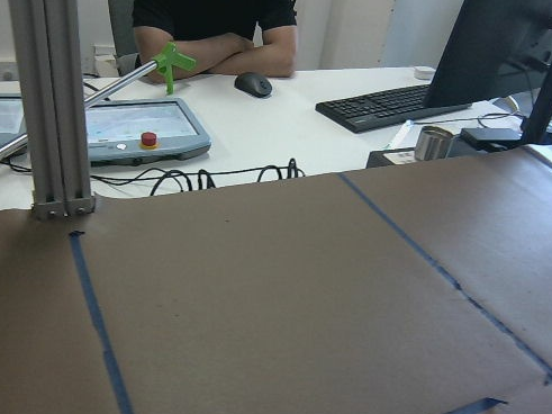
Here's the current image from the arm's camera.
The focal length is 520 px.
more remote of pixel (x=544, y=154) and pixel (x=322, y=309) ... Pixel (x=544, y=154).
pixel (x=422, y=357) distance to camera ... 20.4 inches.
depth excess of pixel (x=305, y=79) over pixel (x=512, y=176) ... 22.6 inches.
pixel (x=63, y=55) depth value ... 20.0 inches.
pixel (x=155, y=295) camera range ... 20.8 inches.
estimated 3D distance, pixel (x=544, y=154) to pixel (x=63, y=55) ... 33.6 inches.
pixel (x=512, y=176)–pixel (x=422, y=357) distance ... 19.4 inches.
